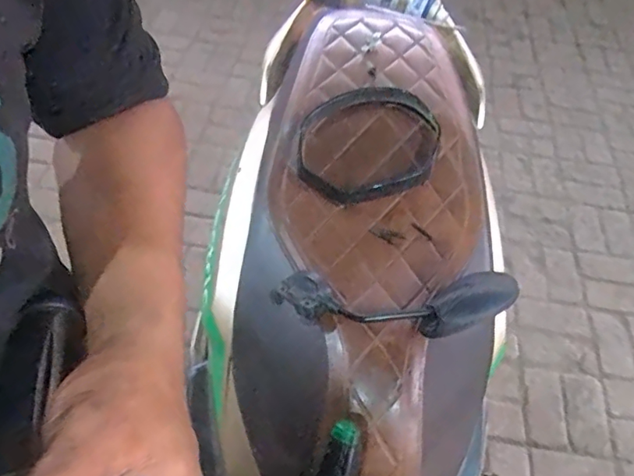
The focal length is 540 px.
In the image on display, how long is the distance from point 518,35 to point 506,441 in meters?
1.81

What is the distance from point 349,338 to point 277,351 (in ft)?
0.32

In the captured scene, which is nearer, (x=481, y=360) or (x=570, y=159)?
(x=481, y=360)

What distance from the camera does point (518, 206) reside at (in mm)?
1863

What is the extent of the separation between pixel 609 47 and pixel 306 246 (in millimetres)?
2250

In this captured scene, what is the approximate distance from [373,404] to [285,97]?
0.44m

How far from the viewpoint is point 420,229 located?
0.67m

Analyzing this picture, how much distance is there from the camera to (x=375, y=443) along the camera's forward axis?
538mm

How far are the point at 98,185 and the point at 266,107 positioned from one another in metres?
0.58

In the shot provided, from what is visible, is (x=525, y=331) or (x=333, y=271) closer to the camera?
(x=333, y=271)

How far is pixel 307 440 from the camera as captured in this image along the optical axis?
0.57 meters

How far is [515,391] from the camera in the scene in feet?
4.63

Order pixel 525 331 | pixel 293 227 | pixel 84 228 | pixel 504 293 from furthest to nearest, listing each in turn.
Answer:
pixel 525 331 → pixel 293 227 → pixel 504 293 → pixel 84 228

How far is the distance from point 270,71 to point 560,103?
1.69m

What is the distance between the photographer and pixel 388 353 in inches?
21.86

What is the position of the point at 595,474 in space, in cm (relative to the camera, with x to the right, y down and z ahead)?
(67.7, 57.6, 130.6)

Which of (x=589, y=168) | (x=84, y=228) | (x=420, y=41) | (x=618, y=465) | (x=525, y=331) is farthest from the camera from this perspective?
(x=589, y=168)

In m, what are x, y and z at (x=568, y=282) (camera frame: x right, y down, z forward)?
(0.788, 0.138, 1.679)

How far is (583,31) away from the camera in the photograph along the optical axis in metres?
2.47

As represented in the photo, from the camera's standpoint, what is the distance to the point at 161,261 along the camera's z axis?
0.28 m

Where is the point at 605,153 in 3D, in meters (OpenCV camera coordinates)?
(1.080, -0.317, 2.009)

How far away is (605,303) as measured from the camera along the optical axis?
64.55 inches

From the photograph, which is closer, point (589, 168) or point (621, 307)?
point (621, 307)
